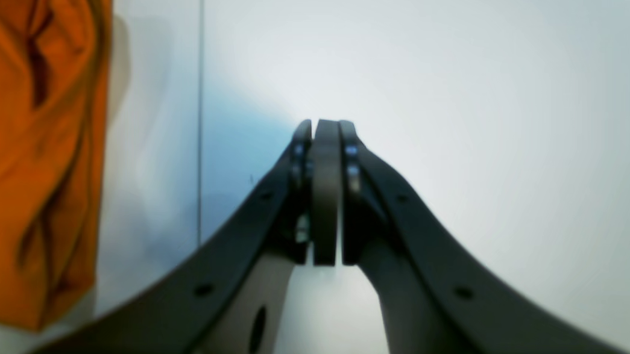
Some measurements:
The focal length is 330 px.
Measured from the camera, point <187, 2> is 19 cm away.
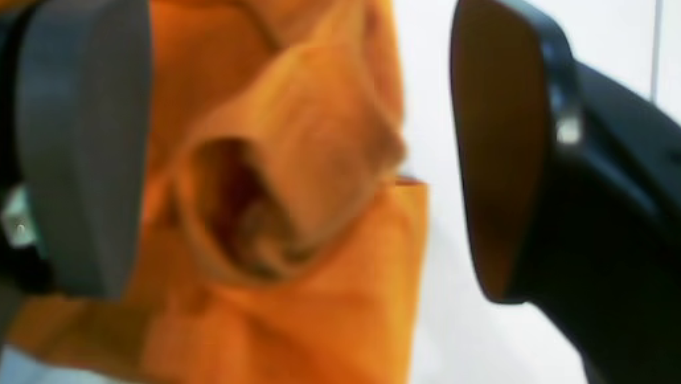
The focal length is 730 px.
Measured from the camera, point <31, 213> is 9 cm away.
